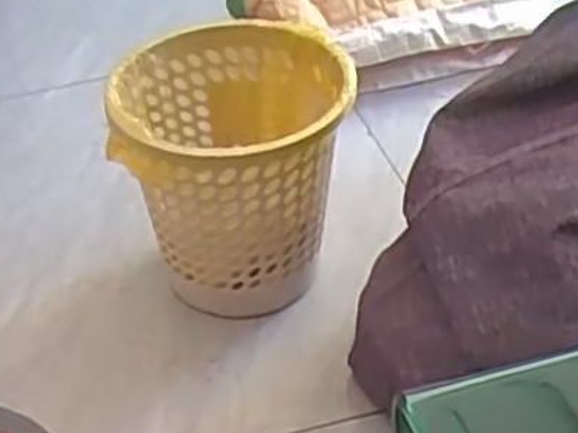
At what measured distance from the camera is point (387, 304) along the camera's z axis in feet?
2.926

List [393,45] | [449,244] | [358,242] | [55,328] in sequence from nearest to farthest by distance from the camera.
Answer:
1. [449,244]
2. [55,328]
3. [358,242]
4. [393,45]

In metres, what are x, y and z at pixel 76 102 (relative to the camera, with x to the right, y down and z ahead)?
(-0.323, -0.174, 1.328)

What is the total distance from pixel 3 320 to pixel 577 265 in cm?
72.8

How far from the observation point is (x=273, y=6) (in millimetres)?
1359

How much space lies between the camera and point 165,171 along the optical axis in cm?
87.6

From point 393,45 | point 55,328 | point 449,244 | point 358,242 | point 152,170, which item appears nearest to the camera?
point 449,244

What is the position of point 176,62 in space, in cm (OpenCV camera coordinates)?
(-12.9, -17.5, 101.1)

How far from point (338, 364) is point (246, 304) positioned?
127mm

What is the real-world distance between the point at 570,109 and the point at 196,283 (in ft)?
1.456

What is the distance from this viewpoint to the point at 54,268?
114.0cm

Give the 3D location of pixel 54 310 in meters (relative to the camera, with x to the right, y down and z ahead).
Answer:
(-0.299, 0.120, 1.102)

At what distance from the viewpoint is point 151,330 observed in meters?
1.062

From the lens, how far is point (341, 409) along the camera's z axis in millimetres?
960

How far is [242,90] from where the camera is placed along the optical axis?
109.4 cm

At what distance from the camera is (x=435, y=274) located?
0.812 metres

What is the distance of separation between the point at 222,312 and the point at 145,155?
0.254m

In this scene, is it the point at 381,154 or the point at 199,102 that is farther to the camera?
the point at 381,154

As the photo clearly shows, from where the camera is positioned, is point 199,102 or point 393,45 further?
point 393,45

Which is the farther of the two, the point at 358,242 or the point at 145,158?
the point at 358,242

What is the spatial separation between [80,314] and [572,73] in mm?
632

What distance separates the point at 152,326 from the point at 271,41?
367mm

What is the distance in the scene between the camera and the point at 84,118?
4.290 feet
